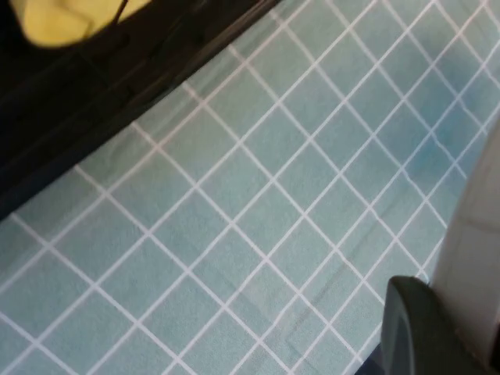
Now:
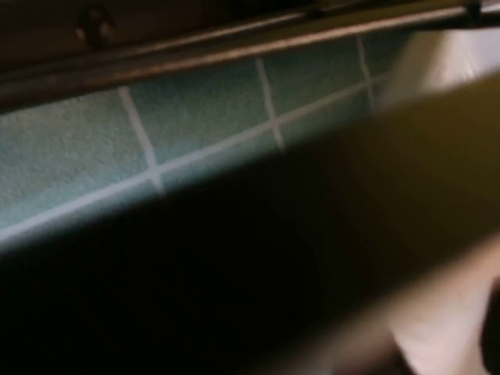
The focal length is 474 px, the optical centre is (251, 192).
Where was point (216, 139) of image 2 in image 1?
[130, 168]
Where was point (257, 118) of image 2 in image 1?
[148, 150]
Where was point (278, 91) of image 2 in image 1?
[154, 133]
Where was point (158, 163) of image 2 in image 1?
[105, 190]
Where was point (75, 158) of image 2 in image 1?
[68, 201]
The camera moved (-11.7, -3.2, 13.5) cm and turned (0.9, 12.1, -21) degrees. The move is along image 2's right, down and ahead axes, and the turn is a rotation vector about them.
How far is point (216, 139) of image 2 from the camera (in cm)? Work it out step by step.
Match in image 1: (130, 168)
Lens distortion: small
Corrected for the turn = (130, 168) rotated by (-0.9, -12.1, 21) degrees = (35, 110)
Parallax in x = 35 - 216 = -181 px
Pixels from centre = 35 - 251 = -216 px
Depth = (focal length * move right - pixels from centre * move ahead) / parallax = (474 * (-11.7) - (-216) * 13.5) / (-181) = (-5545.8 - (-2916)) / (-181) = -2629.8 / (-181) = 14.5 cm
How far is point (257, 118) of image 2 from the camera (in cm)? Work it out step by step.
Match in image 1: (148, 150)
Lens distortion: small
Corrected for the turn = (148, 150) rotated by (-0.9, -12.1, 21) degrees = (62, 99)
Parallax in x = 62 - 257 = -195 px
Pixels from centre = 62 - 251 = -189 px
Depth = (focal length * move right - pixels from centre * move ahead) / parallax = (474 * (-11.7) - (-189) * 13.5) / (-195) = (-5545.8 - (-2551.5)) / (-195) = -2994.3 / (-195) = 15.4 cm
